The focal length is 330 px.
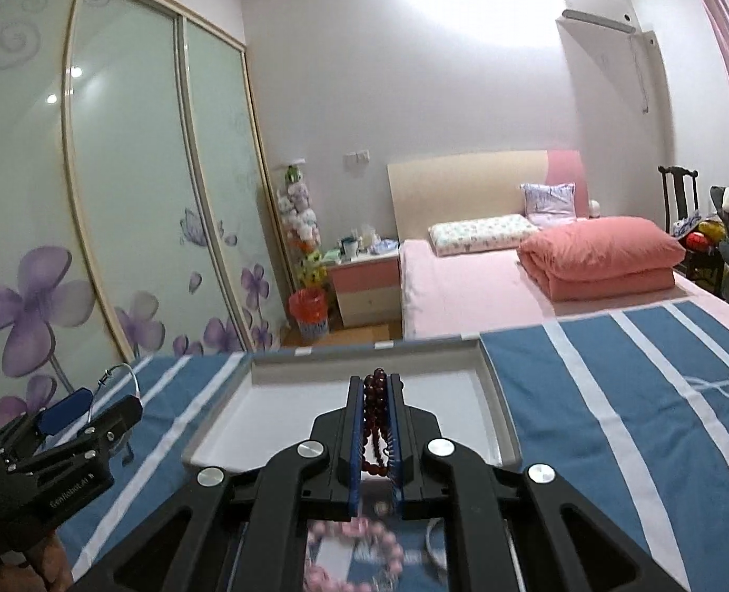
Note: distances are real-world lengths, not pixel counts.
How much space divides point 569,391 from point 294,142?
235.3cm

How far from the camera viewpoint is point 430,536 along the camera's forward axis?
0.645 feet

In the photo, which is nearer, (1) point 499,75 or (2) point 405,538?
(2) point 405,538

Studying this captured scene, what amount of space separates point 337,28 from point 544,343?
8.321 feet

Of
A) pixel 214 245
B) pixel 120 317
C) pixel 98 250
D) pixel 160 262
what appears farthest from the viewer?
pixel 214 245

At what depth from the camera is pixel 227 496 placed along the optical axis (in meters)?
0.058

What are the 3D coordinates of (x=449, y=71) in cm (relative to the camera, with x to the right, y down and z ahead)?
(58.6, -160.7, 185.7)

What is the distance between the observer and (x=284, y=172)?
216.0cm

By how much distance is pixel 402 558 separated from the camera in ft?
0.588

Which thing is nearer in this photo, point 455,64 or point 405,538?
point 405,538

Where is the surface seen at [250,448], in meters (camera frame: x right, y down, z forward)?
(-0.130, 0.170, 0.321)

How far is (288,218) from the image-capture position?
2.156m

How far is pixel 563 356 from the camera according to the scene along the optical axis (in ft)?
1.194

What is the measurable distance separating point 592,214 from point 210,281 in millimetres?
2576

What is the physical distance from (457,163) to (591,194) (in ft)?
3.730

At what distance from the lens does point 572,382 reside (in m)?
0.316

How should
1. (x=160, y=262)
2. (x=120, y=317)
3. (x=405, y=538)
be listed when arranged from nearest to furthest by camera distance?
(x=405, y=538), (x=120, y=317), (x=160, y=262)

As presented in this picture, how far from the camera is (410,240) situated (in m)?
2.255

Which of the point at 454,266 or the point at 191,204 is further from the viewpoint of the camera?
the point at 454,266

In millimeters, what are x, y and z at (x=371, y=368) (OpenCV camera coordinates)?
(9, 96, 420)

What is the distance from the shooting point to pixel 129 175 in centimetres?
97.6

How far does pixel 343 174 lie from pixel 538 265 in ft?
4.893

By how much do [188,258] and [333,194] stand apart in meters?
1.223
